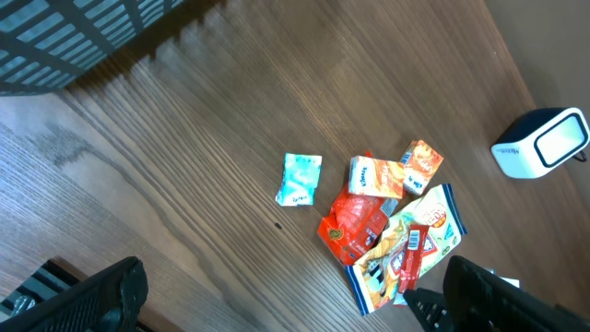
(1) Measuring sideways from the red stick packet located at x=418, y=230, which edge of the frame, right or left, could a ruler reach only in the longest distance?
Solution: left
(2) When the red stick packet located at x=418, y=230 is dragged toward the photo's centre, which side of it leads, right or left?
Solution: left
